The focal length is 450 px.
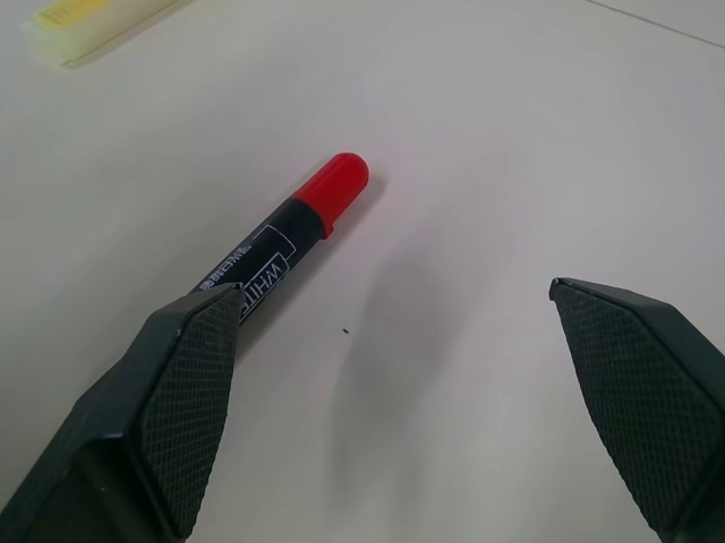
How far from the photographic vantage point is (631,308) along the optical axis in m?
0.074

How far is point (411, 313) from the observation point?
0.475 ft

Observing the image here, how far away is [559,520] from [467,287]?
7.1cm

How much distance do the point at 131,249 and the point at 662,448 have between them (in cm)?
15.1

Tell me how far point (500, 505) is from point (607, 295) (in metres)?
0.067

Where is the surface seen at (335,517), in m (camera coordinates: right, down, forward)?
(-0.005, 0.063, 0.113)

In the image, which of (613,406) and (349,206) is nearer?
(613,406)

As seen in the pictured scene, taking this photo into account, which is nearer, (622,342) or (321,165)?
(622,342)

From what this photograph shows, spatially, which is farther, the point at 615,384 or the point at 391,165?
the point at 391,165

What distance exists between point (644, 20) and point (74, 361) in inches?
12.16

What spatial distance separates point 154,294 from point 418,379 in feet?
0.286

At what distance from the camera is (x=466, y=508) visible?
11.6cm

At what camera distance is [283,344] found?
13.7 centimetres

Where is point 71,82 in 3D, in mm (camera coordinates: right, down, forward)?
(-122, -81, 189)

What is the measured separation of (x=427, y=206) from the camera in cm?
16.7

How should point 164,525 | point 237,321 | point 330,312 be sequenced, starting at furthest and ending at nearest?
point 330,312
point 237,321
point 164,525

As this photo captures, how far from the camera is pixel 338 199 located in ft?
0.533

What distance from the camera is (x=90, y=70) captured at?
193 mm

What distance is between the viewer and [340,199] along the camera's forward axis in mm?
163

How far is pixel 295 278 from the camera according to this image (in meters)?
0.150

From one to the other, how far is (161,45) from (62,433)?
20.1cm

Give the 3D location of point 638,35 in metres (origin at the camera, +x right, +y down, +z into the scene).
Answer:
(0.147, -0.123, 0.230)

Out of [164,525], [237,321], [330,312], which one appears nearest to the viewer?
[164,525]
